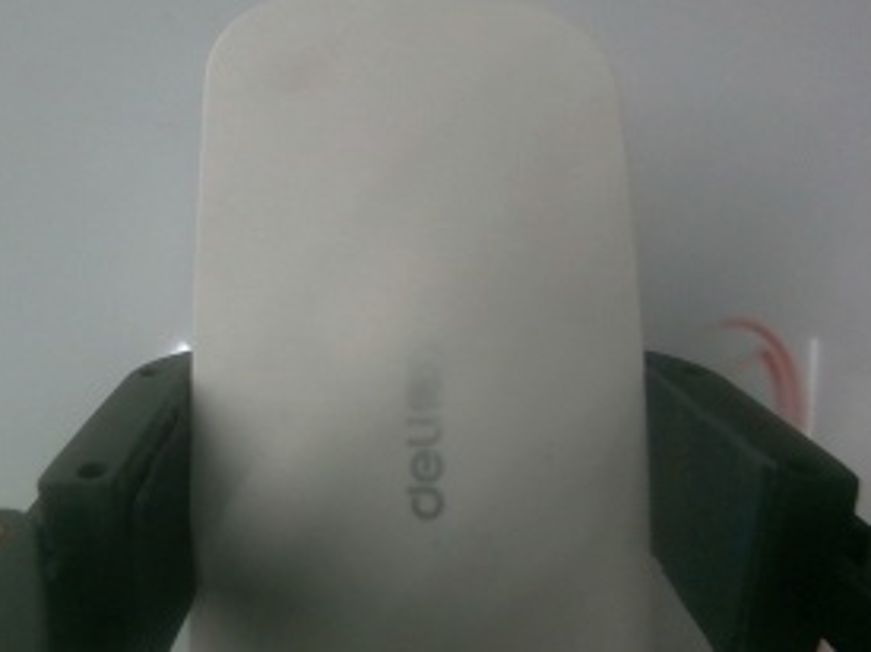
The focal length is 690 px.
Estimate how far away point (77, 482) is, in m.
0.068
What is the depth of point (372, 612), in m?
0.086
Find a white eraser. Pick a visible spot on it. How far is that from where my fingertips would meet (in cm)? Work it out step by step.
Where the fingertips would meet: at (407, 400), depth ≈ 11.4 cm
White eraser: at (419, 457), depth ≈ 8.9 cm
Ahead = object depth − fingertip depth = 8.9 − 11.4 = -2.5 cm
Right of the fingertips ≈ 0.0 cm
Down from the fingertips ≈ 0.6 cm
Straight-line distance = √(ahead² + right² + down²) = √((-2.5)² + 0.0² + 0.6²) = 2.6 cm
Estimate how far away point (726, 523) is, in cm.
7.4
